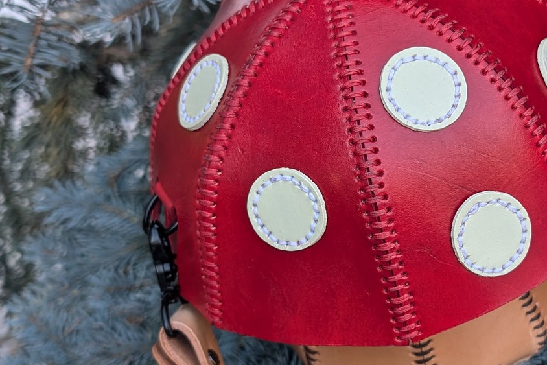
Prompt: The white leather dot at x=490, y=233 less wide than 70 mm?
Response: Yes.

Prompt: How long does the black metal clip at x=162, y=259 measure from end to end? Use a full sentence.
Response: The estimated length of the black metal clip at x=162, y=259 is 55 mm.

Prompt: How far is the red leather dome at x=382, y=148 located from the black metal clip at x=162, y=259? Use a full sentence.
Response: From the red leather dome at x=382, y=148 to the black metal clip at x=162, y=259 it is 103 mm.

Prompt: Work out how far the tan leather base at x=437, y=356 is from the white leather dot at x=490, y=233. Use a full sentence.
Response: Going straight from the tan leather base at x=437, y=356 to the white leather dot at x=490, y=233 covers 74 mm.

